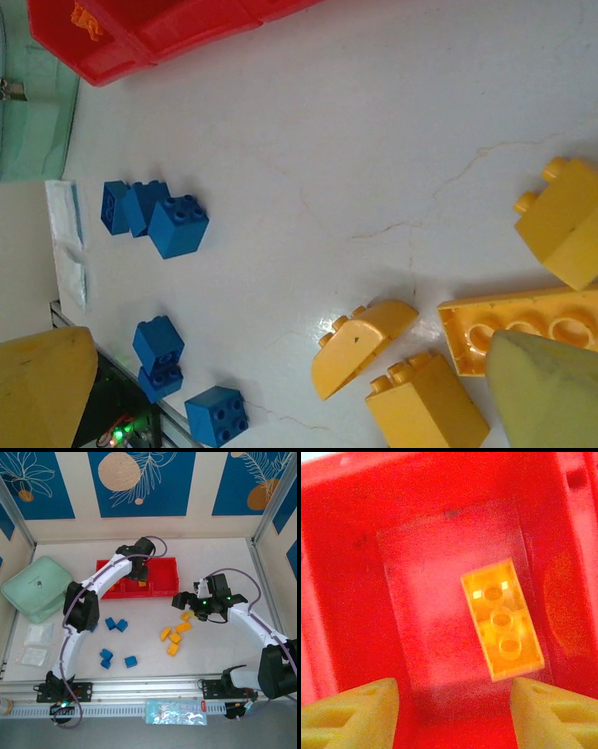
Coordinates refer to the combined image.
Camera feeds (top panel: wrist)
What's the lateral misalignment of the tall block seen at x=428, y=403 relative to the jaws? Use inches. right 2.4 inches
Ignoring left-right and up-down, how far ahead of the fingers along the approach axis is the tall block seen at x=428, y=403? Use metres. 0.045 metres
